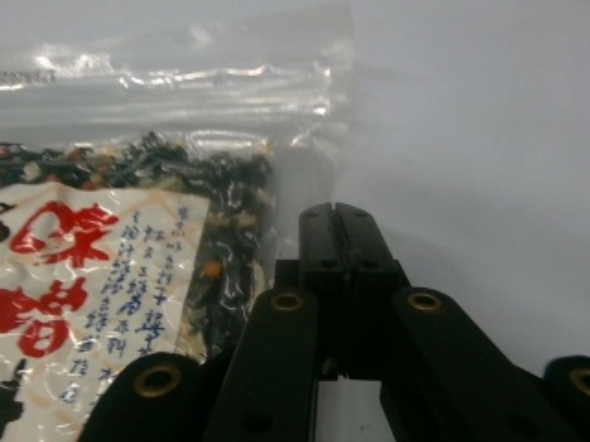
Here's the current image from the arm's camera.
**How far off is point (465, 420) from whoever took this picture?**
Looks like 0.048 m.

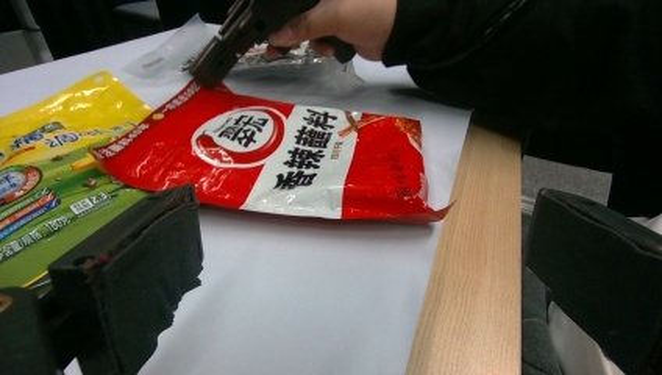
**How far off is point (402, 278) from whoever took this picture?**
Looks like 0.177 m.

